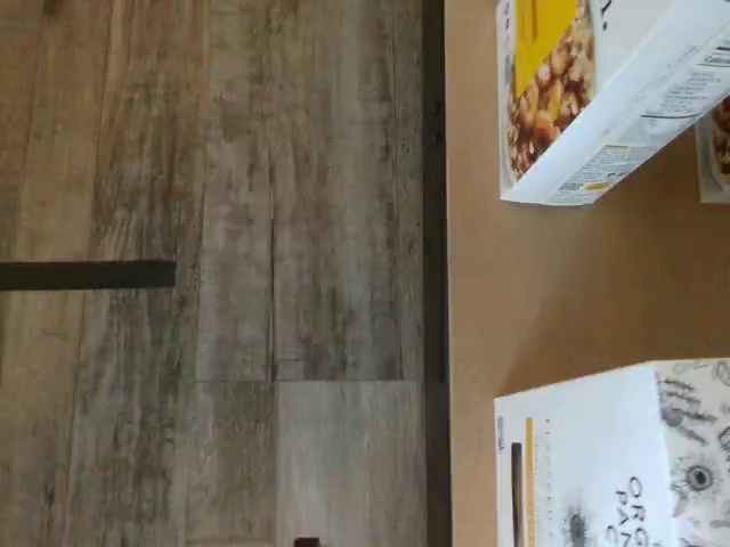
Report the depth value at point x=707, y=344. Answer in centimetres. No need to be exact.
approximately 41 centimetres
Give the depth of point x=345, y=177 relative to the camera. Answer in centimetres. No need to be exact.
approximately 49 centimetres
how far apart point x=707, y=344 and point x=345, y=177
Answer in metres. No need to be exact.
approximately 0.26 metres
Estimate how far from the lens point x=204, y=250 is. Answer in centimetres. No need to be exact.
approximately 46 centimetres
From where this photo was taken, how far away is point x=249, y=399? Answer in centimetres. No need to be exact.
approximately 45 centimetres
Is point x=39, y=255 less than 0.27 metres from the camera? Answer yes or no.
no
